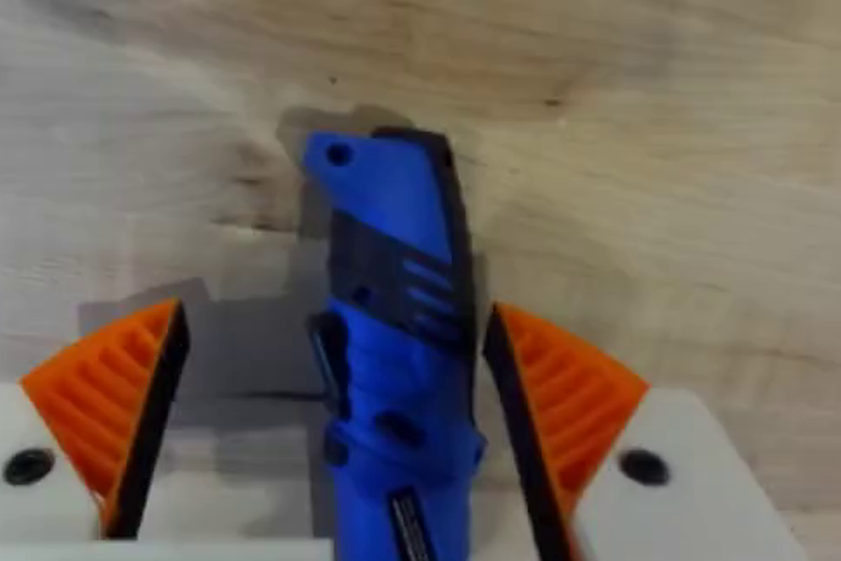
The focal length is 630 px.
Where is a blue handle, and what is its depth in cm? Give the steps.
Position in the image: (395, 326)
Opposite edges: (327, 382), (472, 372)
Apparent span = √((472 - 327)² + (382 - 372)²) = 145 px
True span ≈ 4.6 cm
Distance = focal length × true span / apparent span = 630 × 4.6 / 145 = 20.0 cm
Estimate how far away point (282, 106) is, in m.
0.205
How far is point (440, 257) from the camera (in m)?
0.188
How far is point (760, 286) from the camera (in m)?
0.252
